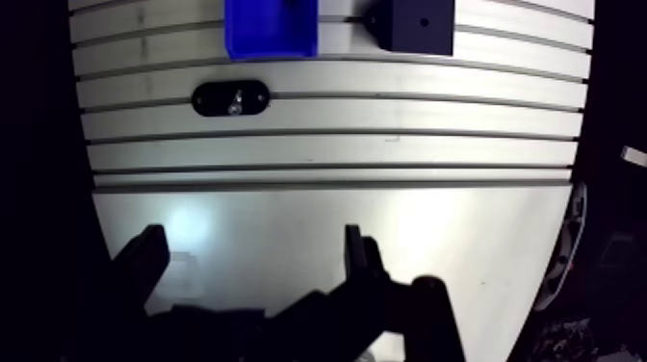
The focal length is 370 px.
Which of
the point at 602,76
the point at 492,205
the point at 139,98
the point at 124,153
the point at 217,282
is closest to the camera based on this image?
the point at 139,98

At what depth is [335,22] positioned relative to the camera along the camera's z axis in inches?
17.07

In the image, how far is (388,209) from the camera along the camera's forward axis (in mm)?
537

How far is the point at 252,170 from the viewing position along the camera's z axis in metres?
0.514

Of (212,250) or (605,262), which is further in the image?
(605,262)

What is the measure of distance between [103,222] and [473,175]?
0.589 meters

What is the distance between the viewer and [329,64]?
0.455 metres

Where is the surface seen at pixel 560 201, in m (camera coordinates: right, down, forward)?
(0.418, 0.018, 0.541)

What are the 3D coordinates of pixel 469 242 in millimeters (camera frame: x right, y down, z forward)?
(246, 84, 568)

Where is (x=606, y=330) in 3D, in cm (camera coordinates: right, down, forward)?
(236.8, 115.6, 220.4)

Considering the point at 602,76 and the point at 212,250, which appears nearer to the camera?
the point at 212,250

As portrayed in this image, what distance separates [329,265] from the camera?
57.2 cm

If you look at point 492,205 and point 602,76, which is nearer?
point 492,205

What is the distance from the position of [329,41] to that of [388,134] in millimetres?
149

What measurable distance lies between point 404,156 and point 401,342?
373 millimetres

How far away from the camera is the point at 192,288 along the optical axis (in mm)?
582

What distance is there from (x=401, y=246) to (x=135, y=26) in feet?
1.671

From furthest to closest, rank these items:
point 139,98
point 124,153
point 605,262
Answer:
1. point 605,262
2. point 124,153
3. point 139,98

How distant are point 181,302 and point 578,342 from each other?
2.541 meters

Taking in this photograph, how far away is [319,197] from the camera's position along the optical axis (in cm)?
52.4

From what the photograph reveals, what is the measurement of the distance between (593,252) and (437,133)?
212.2cm

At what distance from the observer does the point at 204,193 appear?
511 millimetres

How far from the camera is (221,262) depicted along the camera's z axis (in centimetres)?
56.3
